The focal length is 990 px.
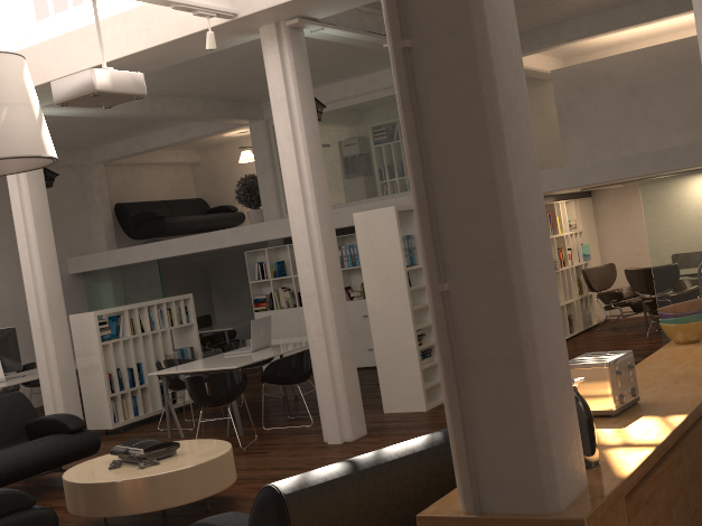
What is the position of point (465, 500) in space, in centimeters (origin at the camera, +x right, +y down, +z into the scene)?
(45, 93, 394)

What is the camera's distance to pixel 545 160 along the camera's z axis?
2086 centimetres

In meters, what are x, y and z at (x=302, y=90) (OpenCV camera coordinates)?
(-0.57, -2.04, 11.71)

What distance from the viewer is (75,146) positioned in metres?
21.0

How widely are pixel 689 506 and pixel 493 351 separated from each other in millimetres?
1774

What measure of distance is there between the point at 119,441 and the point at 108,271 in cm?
772

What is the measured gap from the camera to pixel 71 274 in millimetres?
21356

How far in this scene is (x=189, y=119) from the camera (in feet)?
58.3

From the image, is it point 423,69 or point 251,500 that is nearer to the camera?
point 423,69

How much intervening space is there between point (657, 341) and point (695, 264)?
5.25 ft

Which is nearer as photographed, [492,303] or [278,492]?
[492,303]

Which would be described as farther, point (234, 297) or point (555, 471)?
point (234, 297)

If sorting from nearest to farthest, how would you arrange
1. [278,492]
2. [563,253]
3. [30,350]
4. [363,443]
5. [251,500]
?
[278,492] → [251,500] → [363,443] → [563,253] → [30,350]

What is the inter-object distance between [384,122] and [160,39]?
290 inches

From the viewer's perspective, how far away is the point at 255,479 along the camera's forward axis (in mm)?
10408

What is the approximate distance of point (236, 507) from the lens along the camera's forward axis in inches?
367

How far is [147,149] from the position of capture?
69.1ft

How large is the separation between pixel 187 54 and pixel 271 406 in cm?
575

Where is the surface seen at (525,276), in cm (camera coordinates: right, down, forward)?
(65, 5, 377)

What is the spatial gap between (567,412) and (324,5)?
8.09 metres

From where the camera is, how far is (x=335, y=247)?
11.9 m

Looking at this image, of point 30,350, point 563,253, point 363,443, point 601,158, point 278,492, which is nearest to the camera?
point 278,492

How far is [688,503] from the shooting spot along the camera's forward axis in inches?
194
